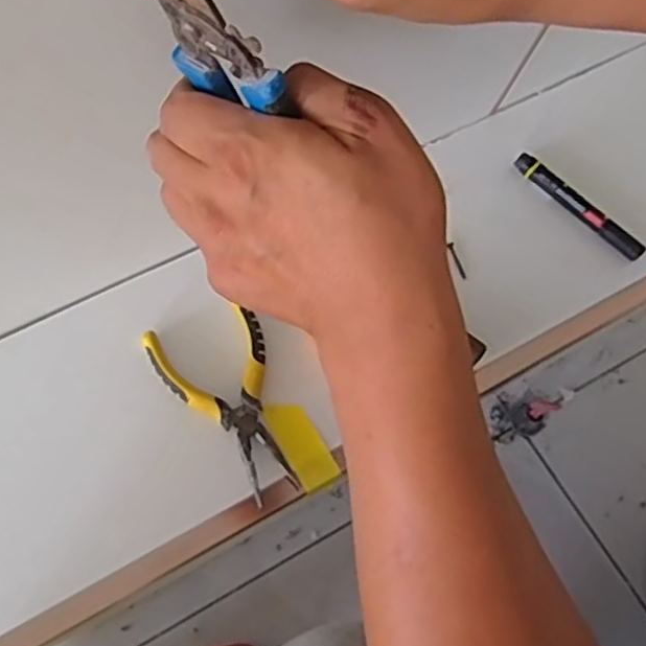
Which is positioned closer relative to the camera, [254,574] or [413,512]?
[413,512]

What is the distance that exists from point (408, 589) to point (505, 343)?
15.21 inches

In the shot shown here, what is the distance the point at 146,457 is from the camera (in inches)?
22.11

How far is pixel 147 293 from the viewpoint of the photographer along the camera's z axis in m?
0.572

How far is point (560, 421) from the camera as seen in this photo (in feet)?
2.632

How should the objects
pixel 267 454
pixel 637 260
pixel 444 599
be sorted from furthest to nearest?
pixel 637 260 > pixel 267 454 > pixel 444 599

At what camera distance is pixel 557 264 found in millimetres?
648

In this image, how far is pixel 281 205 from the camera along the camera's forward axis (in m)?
0.272

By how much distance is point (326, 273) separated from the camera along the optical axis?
0.277 meters

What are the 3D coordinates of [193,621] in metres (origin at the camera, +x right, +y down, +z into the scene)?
(-0.128, 0.288, 0.678)

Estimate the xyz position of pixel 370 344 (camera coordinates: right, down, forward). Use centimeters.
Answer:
(1.6, 0.8, 27.0)

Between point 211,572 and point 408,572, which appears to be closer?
point 408,572

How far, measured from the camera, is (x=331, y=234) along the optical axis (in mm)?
270

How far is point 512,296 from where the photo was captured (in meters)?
0.628

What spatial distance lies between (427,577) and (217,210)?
6.20 inches

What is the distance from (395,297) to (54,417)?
37.2 centimetres

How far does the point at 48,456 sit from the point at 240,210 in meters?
0.347

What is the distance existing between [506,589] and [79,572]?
0.357m

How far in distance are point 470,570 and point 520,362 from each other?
0.380 metres

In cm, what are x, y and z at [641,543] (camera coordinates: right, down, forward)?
(31.3, 22.0, 76.7)

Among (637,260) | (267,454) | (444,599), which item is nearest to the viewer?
(444,599)

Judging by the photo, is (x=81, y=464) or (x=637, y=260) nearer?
(x=81, y=464)

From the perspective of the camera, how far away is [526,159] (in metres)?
0.657
